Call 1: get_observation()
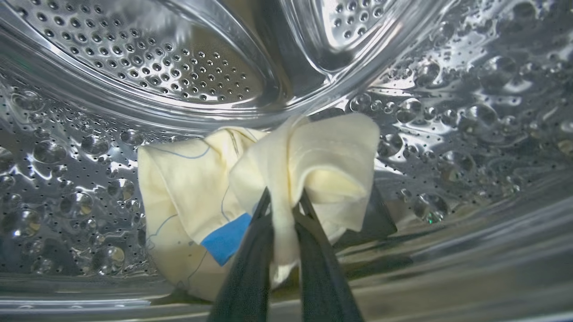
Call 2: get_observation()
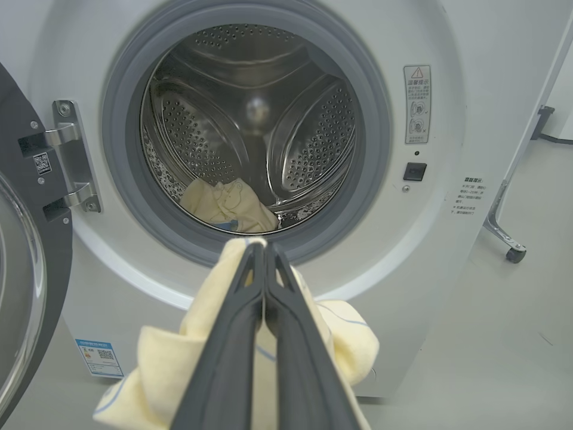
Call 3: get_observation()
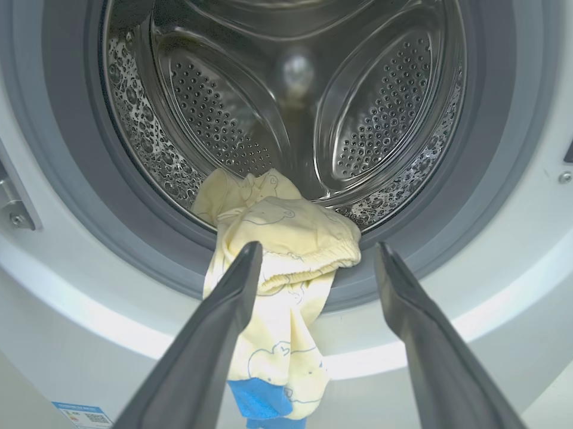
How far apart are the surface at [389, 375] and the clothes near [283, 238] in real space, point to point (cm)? 17.2 cm
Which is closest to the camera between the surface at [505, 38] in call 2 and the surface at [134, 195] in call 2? the surface at [505, 38] in call 2
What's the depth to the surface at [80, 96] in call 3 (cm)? 21.7 cm
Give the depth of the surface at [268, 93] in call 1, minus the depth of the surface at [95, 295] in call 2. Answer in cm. -11.4 cm
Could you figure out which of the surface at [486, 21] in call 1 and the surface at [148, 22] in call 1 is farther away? the surface at [148, 22] in call 1
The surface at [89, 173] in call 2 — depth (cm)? 33.2 cm
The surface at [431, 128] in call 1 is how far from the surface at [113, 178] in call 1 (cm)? 32.7 cm
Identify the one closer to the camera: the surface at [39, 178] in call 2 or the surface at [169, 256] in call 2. the surface at [39, 178] in call 2
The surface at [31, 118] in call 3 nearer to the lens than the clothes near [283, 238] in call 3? yes
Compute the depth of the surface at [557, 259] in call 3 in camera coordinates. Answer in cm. 19.7 cm
